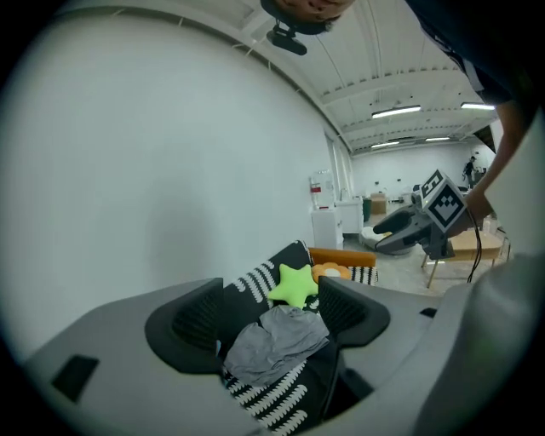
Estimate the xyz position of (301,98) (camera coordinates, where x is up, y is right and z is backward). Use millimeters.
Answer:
(1751, 435, -1502)

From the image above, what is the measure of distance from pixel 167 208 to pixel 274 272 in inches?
28.51

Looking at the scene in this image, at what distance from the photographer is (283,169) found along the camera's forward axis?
1.073m

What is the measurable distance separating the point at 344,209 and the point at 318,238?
1.089m

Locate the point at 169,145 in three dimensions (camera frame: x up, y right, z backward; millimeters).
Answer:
(330, -472, -464)

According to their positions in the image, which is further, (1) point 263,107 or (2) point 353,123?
(2) point 353,123

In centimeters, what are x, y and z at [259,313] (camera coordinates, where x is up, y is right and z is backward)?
(-58.8, -7.4, -66.6)

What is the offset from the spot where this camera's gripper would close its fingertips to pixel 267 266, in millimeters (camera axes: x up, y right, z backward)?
(-287, -34, -719)

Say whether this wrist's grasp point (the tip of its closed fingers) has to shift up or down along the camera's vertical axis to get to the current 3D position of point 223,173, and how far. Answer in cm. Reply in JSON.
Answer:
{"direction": "up", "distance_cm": 29.2}

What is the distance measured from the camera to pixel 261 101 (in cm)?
91.2

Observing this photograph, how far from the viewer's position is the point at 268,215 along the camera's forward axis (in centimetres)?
92.5

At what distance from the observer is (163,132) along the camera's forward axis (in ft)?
1.428

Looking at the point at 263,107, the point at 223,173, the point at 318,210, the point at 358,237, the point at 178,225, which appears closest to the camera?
the point at 178,225

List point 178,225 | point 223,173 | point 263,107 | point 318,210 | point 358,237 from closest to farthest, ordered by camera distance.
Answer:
1. point 178,225
2. point 223,173
3. point 263,107
4. point 318,210
5. point 358,237

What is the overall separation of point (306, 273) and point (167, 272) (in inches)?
31.49

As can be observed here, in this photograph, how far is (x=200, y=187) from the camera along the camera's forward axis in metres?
0.584

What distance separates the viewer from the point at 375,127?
2.432 metres

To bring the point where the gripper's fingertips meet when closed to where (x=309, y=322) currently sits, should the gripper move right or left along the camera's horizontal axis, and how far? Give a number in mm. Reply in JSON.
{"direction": "right", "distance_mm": 197}

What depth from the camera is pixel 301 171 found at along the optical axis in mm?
1312

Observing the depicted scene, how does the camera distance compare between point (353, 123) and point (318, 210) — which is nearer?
point (318, 210)

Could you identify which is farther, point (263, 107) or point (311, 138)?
point (311, 138)

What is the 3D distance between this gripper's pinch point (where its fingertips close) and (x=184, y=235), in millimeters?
577

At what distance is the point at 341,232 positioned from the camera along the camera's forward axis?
4.626ft

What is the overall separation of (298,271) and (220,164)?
2.729 feet

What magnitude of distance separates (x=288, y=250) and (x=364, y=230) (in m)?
1.882

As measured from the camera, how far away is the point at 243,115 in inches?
30.49

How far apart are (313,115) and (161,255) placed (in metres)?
2.542
